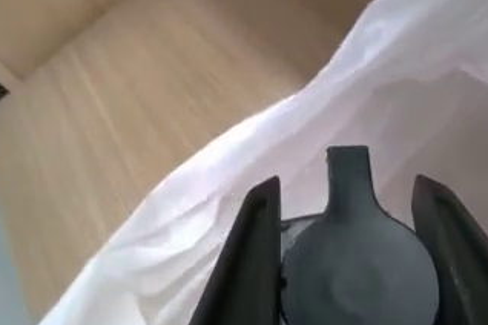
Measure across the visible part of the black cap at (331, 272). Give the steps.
Real span ≈ 2.8 cm
Edges: (281, 302), (408, 228)
Span in the image = √((408 − 281)² + (302 − 228)²) = 147 px
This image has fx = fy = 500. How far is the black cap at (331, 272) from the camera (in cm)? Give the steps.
Depth = focal length × real span ÷ span in the image = 500 × 2.8 ÷ 147 = 9.5 cm
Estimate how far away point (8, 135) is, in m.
0.483
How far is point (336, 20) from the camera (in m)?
0.399
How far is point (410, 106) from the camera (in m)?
0.240
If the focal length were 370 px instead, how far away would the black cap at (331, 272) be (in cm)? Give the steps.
Depth = focal length × real span ÷ span in the image = 370 × 2.8 ÷ 147 = 7.0 cm
